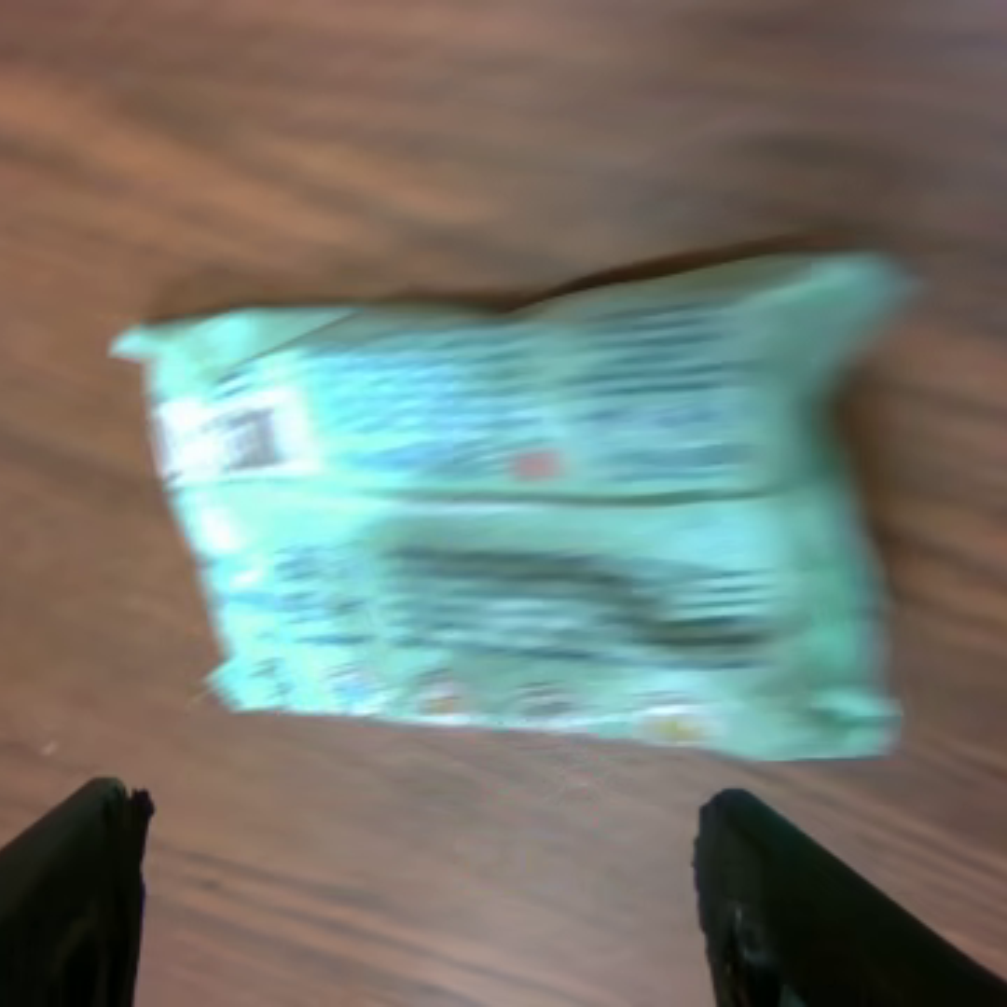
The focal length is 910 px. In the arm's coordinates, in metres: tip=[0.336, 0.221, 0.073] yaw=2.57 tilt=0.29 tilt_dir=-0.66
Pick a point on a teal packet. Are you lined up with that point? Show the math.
Teal packet: pixel (518, 507)
Spot straight below the gripper: (559, 560)
Offset right in the image ≈ -0.008 m
Offset up in the image ≈ 0.008 m
Image right, in the arm's axes = (cos(yaw), sin(yaw)) = (cos(2.57), sin(2.57)) = (-0.841, 0.541)
Image up, in the arm's axes = (-sin(yaw), cos(yaw)) = (-0.541, -0.841)
Move = offset right × image right + offset up × image up = -0.008 × (-0.841, 0.541) + 0.008 × (-0.541, -0.841) = (0.002, -0.011) m
Goal = tip + move = (0.336, 0.221) + (0.002, -0.011) = (0.338, 0.210) m
Distance to move = √(0.002² + (-0.011)²) = 0.011 m
Lined up (within 0.02 m)? 0.011 < 0.02, so yes
